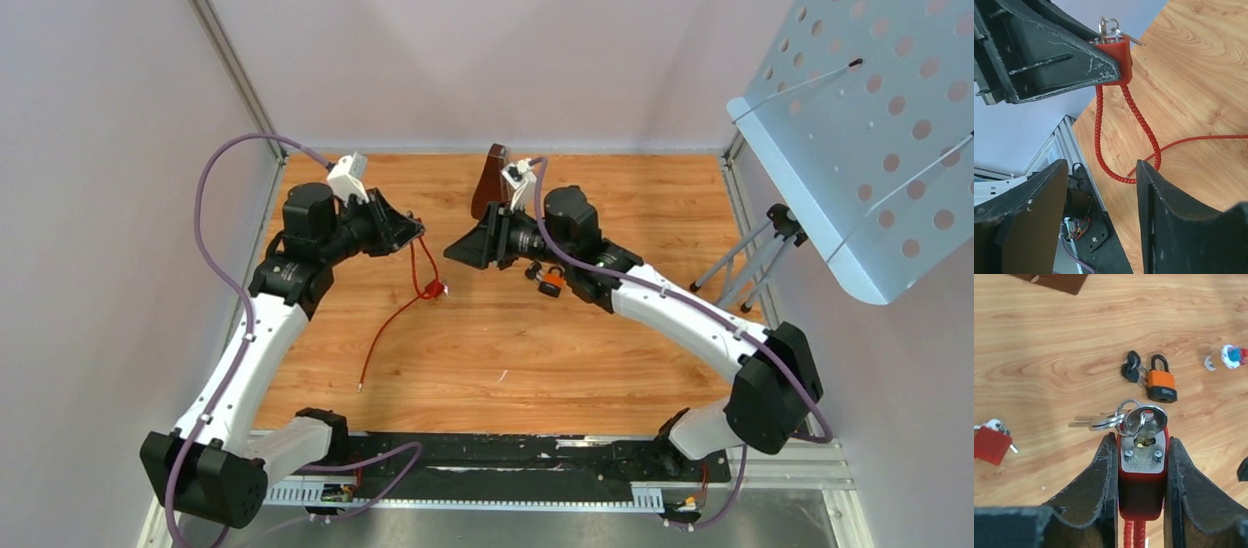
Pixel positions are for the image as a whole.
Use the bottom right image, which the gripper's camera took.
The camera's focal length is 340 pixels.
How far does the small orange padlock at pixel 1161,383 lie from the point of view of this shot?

489 millimetres

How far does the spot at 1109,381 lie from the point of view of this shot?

471 millimetres

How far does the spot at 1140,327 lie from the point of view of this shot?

516 millimetres

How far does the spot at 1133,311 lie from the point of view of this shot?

515 millimetres

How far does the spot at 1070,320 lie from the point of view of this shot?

459 millimetres

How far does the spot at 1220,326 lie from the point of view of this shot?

612 millimetres

